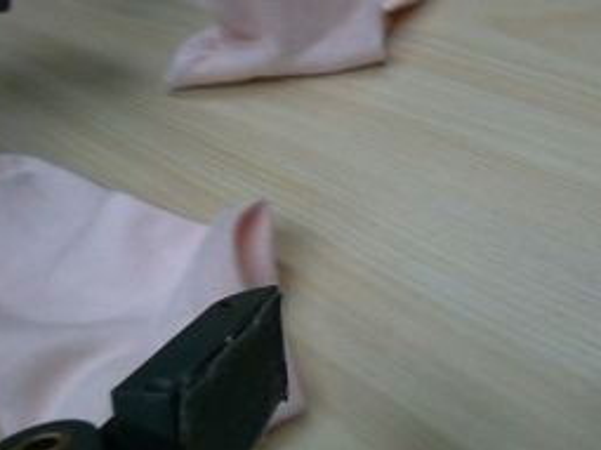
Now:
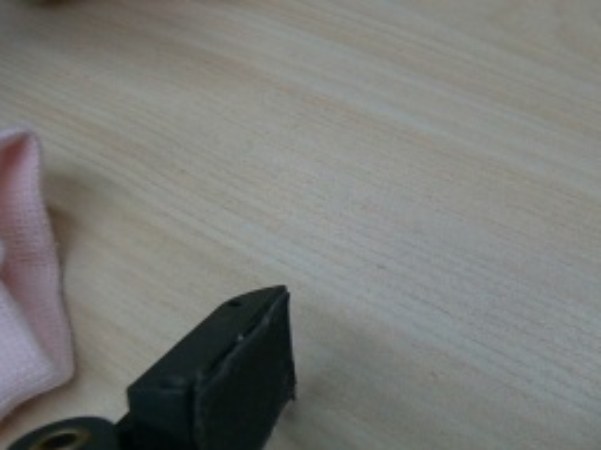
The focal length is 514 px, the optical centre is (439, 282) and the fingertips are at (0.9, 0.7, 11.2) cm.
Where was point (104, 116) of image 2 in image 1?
[302, 174]
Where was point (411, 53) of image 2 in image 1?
[572, 101]
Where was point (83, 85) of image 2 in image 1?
[283, 147]
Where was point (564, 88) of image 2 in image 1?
out of view
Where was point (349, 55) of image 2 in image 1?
[514, 107]
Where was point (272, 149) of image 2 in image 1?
[449, 201]
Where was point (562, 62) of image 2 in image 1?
out of view
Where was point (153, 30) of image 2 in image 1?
[338, 94]
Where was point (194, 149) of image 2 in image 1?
[381, 202]
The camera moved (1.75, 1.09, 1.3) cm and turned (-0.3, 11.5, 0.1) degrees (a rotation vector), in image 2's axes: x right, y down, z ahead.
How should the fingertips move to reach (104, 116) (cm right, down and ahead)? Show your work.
In image 1: (302, 174)
Lens distortion: small
Without the rotation = (302, 174) rotated by (0.3, -11.5, -0.1) degrees = (183, 163)
Disparity in x = 183 − 104 = 79 px
Pixels from centre = 183 − 439 = -256 px
Depth = (focal length × move right − pixels from centre × move ahead) / disparity = (514 × 1.75 − (-256) × 1.3) / 79 = (899.5 − (-332.8)) / 79 = 1232.3 / 79 = 15.6 cm
Right of the camera = (x − centre x) × depth / focal length = (104 − 439) × 15.6 / 514 = -10.2 cm
Down from the camera = (y − centre y) × depth / focal length = (116 − 282) × 15.6 / 514 = -5.0 cm
Offset = (right, down, depth) − fingertips = (-10.2, -5.0, 15.6) − (0.9, 0.7, 11.2) = (-11.1, -5.7, 4.4) cm
Between the fingers? no
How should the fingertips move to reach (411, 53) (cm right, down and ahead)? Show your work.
In image 1: (572, 101)
Lens distortion: small
Without the rotation = (572, 101) rotated by (0.3, -11.5, -0.1) degrees = (466, 103)
Disparity in x = 466 − 411 = 55 px
Pixels from centre = 466 − 439 = 27 px
Depth = (focal length × move right − pixels from centre × move ahead) / disparity = (514 × 1.75 − 27 × 1.3) / 55 = (899.5 − 35.1) / 55 = 864.4 / 55 = 15.7 cm
Right of the camera = (x − centre x) × depth / focal length = (411 − 439) × 15.7 / 514 = -0.9 cm
Down from the camera = (y − centre y) × depth / focal length = (53 − 282) × 15.7 / 514 = -7.0 cm
Offset = (right, down, depth) − fingertips = (-0.9, -7.0, 15.7) − (0.9, 0.7, 11.2) = (-1.8, -7.7, 4.5) cm
Between the fingers? no
